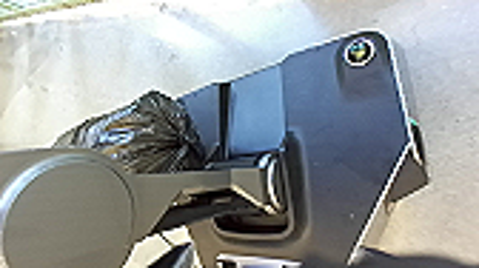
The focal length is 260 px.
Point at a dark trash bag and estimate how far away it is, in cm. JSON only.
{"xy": [146, 135], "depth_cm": 46.9}
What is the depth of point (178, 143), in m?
0.500
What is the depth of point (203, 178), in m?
0.374
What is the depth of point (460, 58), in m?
0.635
